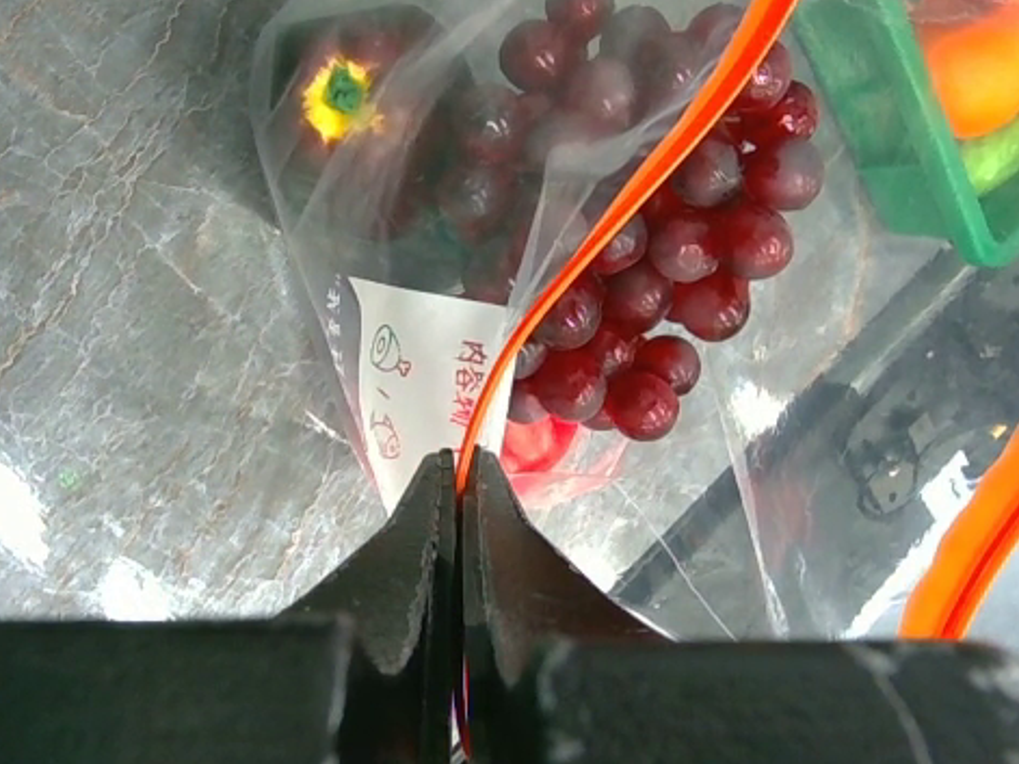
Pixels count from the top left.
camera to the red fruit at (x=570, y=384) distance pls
22.5 cm

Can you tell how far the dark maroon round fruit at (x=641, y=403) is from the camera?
21.9 cm

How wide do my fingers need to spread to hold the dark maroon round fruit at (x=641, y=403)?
1.9 cm

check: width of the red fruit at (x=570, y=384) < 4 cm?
yes

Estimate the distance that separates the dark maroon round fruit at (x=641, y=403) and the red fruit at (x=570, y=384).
1.9 cm

